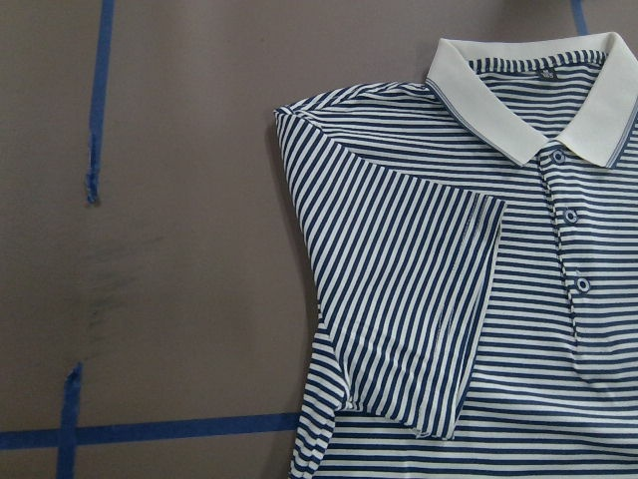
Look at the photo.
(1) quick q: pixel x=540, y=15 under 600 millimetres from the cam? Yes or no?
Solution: Yes
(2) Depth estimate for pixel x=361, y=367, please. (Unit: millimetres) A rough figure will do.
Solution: 284 millimetres
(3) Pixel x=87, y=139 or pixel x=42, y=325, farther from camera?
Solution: Pixel x=87, y=139
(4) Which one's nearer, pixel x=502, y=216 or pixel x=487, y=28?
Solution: Pixel x=502, y=216
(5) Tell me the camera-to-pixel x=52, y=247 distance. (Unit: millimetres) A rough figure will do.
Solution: 302 millimetres
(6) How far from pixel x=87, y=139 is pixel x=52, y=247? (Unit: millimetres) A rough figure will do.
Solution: 82 millimetres
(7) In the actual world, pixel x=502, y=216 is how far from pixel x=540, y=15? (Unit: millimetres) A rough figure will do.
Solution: 203 millimetres
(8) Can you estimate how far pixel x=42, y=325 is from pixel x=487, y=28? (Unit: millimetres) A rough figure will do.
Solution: 409 millimetres
